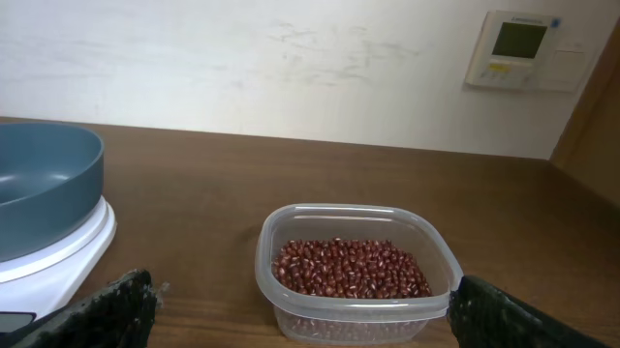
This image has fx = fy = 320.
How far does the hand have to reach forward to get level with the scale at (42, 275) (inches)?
Around 5.1 inches forward.
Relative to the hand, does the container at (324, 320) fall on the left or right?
For the container at (324, 320), it's right.
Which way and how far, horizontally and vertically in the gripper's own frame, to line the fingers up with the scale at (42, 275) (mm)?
Shift 223 millimetres to the left and 115 millimetres down.
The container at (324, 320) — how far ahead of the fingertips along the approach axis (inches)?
3.7 inches ahead.
